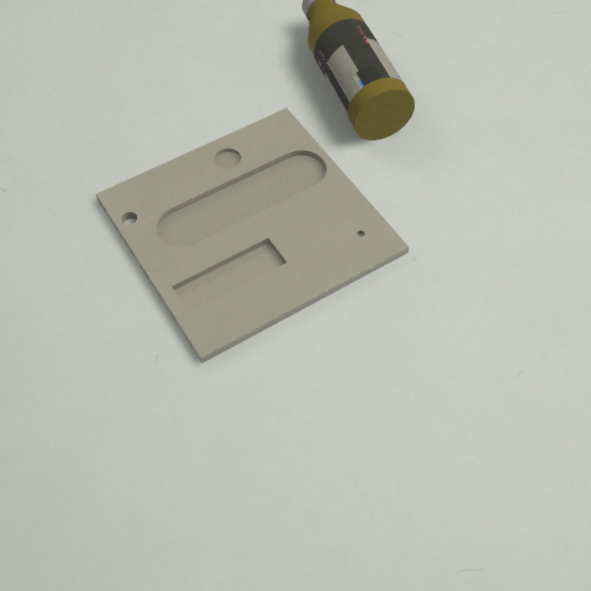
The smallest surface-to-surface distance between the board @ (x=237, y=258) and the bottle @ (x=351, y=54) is 30 millimetres.
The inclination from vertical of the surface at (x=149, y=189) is 90°.
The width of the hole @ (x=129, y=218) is 13 millimetres.
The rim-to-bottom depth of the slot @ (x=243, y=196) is 6 millimetres.
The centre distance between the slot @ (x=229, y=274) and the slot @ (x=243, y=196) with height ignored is 76 millimetres.
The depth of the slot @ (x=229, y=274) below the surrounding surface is 6 millimetres.
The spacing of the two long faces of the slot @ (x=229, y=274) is 28 millimetres.
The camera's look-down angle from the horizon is 57°.
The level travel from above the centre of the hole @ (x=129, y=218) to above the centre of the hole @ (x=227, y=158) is 97 millimetres.
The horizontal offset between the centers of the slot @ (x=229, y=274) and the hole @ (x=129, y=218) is 98 millimetres.
